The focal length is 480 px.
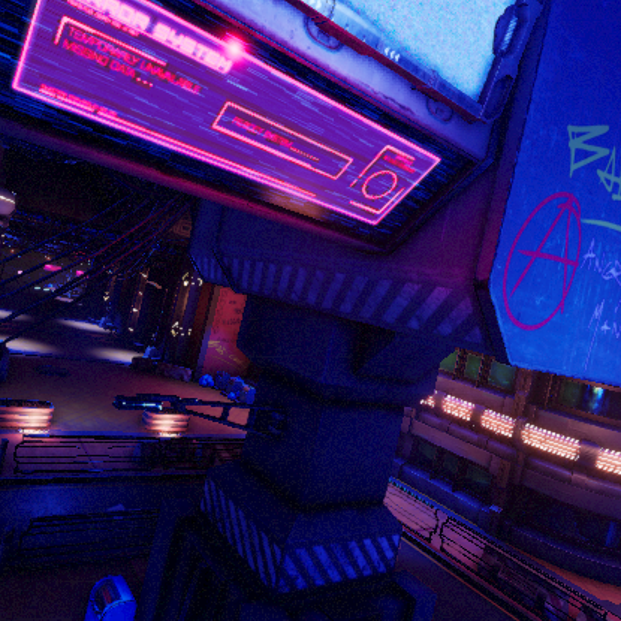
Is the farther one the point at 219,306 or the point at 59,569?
the point at 219,306

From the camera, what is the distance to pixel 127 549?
12598 mm

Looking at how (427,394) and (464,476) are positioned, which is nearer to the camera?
(427,394)

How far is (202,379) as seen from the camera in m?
32.9

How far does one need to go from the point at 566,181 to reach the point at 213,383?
97.2 feet

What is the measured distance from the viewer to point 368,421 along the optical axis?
9.15 m

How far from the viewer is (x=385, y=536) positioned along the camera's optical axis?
9.59 metres

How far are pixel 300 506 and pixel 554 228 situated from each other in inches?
230

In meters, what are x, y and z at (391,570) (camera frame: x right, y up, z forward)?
(1.45, -4.97, 9.87)

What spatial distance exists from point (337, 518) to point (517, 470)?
14.1m

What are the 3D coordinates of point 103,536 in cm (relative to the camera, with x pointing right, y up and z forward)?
(-584, -630, 1316)

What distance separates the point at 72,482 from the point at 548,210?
1597 cm

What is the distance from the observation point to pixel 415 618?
945cm

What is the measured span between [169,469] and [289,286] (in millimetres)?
12868

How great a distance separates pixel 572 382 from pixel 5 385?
82.9 feet

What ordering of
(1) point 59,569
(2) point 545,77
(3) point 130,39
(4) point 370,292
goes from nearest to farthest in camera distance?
(3) point 130,39 → (2) point 545,77 → (4) point 370,292 → (1) point 59,569

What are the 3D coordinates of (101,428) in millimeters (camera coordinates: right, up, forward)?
(-9228, -5137, 20206)

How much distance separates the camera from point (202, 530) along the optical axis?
9.60m

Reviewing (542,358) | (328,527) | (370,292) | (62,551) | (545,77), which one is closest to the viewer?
(545,77)

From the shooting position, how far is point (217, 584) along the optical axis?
8333 mm

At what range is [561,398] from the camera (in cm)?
2071

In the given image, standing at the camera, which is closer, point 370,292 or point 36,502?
point 370,292

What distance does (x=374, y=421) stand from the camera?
30.4 ft
